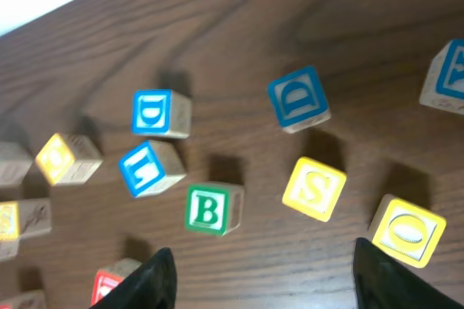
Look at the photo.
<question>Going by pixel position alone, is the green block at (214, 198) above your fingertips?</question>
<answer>Yes</answer>
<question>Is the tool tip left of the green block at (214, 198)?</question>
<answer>No</answer>
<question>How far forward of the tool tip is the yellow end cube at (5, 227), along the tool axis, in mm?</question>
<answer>~126 mm</answer>
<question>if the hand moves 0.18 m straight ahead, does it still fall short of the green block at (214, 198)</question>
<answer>No</answer>
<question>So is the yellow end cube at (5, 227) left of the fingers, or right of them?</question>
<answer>Left</answer>
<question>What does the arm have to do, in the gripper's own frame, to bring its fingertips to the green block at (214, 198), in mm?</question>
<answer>Left by 28 mm / down by 30 mm / forward by 93 mm</answer>
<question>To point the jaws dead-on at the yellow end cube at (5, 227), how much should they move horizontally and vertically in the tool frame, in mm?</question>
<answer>Left by 210 mm / down by 80 mm</answer>
